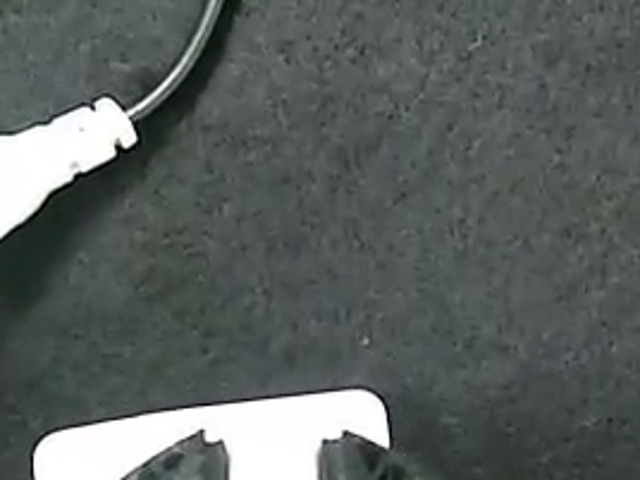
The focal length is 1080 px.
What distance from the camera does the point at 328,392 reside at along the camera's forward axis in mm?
169

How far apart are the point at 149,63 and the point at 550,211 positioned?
0.07 metres

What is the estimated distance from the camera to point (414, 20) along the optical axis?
175 mm

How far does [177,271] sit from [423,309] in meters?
0.04

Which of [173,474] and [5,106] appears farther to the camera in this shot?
[5,106]

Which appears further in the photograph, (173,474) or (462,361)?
(462,361)

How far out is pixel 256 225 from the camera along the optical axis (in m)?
0.17

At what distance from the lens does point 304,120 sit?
0.571 ft

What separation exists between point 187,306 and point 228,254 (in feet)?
0.03

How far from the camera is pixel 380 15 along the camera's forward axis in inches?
6.92

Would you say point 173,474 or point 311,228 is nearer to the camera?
point 173,474

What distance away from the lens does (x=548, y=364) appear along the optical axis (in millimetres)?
168

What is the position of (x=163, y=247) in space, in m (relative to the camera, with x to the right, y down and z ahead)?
(-0.025, 0.001, 0.173)

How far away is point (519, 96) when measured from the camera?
0.569ft

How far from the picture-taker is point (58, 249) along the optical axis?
17.3 centimetres

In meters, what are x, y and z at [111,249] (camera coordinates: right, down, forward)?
(-0.033, 0.002, 0.173)

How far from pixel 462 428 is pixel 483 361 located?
0.01m
